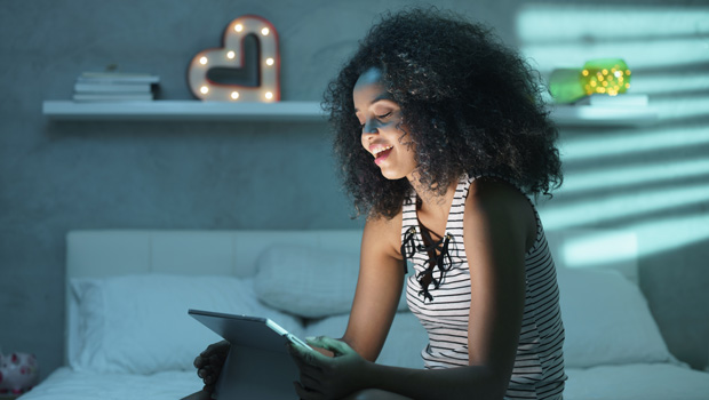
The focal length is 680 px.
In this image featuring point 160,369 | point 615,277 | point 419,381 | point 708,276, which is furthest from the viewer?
point 708,276

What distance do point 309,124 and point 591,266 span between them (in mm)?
1352

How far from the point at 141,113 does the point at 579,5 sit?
6.41 feet

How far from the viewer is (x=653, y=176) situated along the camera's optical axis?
10.0 feet

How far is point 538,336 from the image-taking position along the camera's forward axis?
4.26 ft

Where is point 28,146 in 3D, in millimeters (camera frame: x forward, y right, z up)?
(2725, -1318, 215)

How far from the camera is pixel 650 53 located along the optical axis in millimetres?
3064

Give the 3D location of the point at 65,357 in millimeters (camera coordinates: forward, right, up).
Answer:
(2629, -1124, -612)

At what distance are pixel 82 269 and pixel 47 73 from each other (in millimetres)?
806

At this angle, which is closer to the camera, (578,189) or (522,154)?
(522,154)

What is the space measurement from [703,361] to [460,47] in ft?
7.83

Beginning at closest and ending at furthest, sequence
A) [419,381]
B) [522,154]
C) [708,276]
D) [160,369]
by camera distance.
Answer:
[419,381], [522,154], [160,369], [708,276]

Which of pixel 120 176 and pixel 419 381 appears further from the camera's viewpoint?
pixel 120 176

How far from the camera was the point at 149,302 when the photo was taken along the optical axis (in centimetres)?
229

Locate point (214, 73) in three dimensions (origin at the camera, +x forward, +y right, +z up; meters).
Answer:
(2.77, -0.57, 0.52)

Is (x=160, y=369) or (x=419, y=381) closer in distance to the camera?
(x=419, y=381)

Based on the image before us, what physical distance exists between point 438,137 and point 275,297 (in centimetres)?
119

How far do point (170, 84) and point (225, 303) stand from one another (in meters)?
1.00

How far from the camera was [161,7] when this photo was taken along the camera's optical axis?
2.80 meters

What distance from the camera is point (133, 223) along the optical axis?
2764 mm

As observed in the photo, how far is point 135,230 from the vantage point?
2.73 metres

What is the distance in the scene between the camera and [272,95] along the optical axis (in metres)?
2.72

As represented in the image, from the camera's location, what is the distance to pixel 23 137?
2723 millimetres
